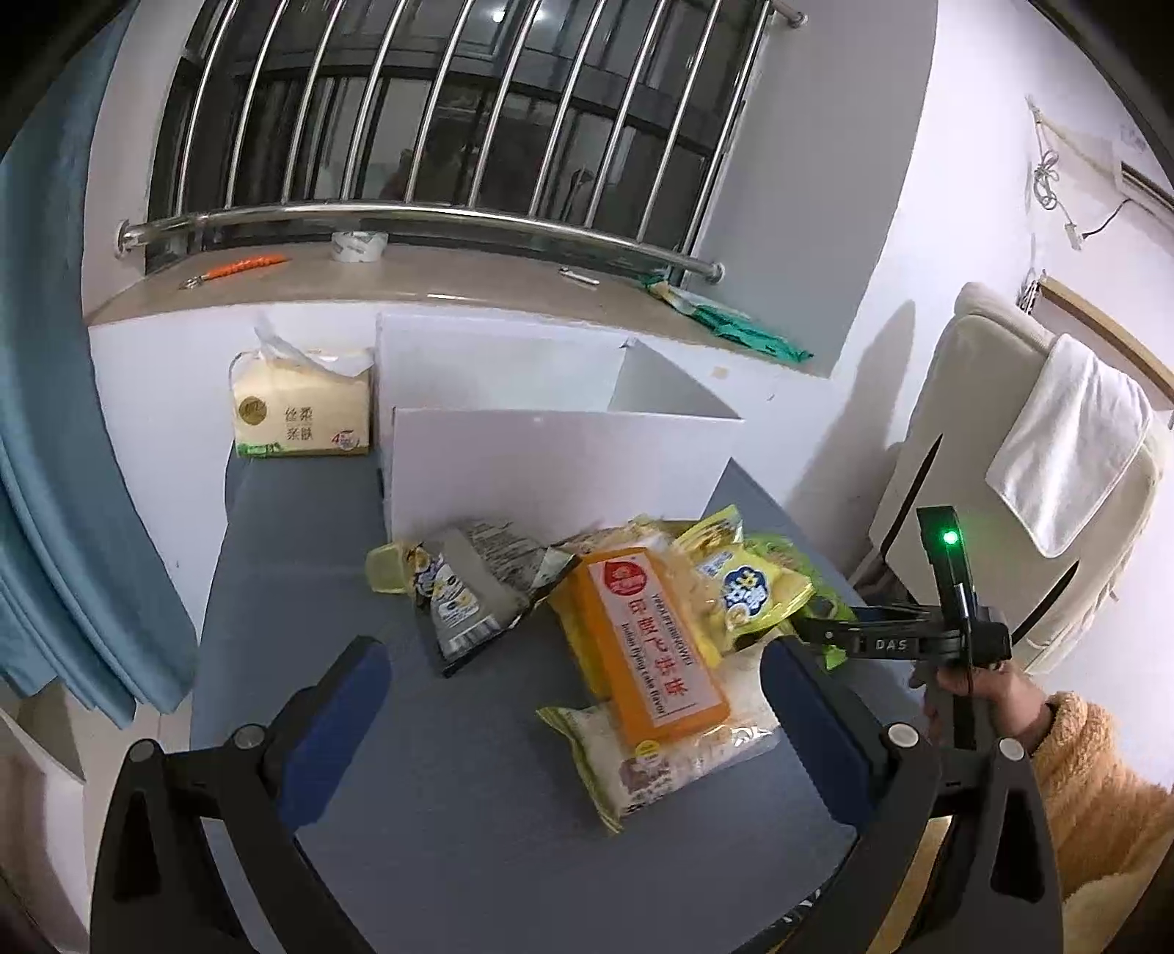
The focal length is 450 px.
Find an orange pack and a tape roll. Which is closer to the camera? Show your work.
Orange pack: at (654, 646), depth ≈ 22.4 cm
Tape roll: at (358, 246), depth ≈ 55.1 cm
Comparison: 22.4 < 55.1
Answer: orange pack
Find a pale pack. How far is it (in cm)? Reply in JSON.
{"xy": [661, 764], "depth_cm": 19.1}
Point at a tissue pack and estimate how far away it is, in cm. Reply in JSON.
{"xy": [301, 412], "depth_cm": 32.6}
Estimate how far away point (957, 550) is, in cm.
21.5
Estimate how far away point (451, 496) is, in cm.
28.3
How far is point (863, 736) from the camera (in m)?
0.064
